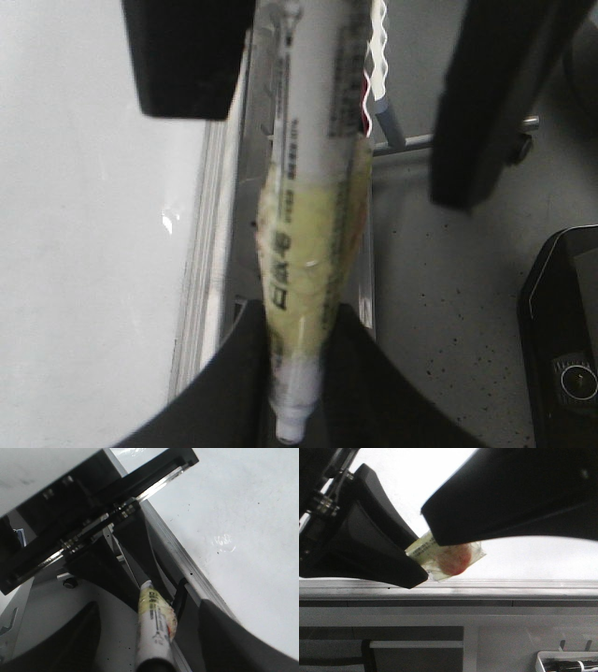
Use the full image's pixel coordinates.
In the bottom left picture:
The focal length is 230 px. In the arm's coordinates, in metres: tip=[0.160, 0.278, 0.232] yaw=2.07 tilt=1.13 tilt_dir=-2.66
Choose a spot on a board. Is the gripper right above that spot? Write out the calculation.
Board: pixel (243, 518)
Spot straight below the gripper: (152, 618)
Error right in the image ≈ 0.105 m
Error up in the image ≈ 0.143 m
Image right, in the arm's axes = (cos(yaw), sin(yaw)) = (cos(2.07), sin(2.07)) = (-0.479, 0.878)
Image up, in the arm's axes = (-sin(yaw), cos(yaw)) = (-0.878, -0.479)
Move = error right × image right + error up × image up = 0.105 × (-0.479, 0.878) + 0.143 × (-0.878, -0.479) = (-0.176, 0.024) m
Goal = tip + move = (0.160, 0.278) + (-0.176, 0.024) = (-0.016, 0.302) m
Distance to move = √((-0.176)² + 0.024²) = 0.178 m
Lined up (within 0.02 m)? 0.178 ≥ 0.02, so no
